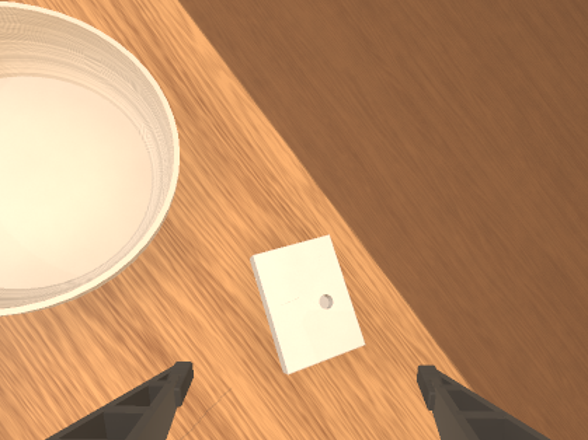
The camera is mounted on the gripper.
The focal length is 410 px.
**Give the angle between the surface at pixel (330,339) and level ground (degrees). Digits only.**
0

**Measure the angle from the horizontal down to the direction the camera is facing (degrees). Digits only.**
69

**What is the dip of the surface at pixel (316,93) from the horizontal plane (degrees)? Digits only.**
0

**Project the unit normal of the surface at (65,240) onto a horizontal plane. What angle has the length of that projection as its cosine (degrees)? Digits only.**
90

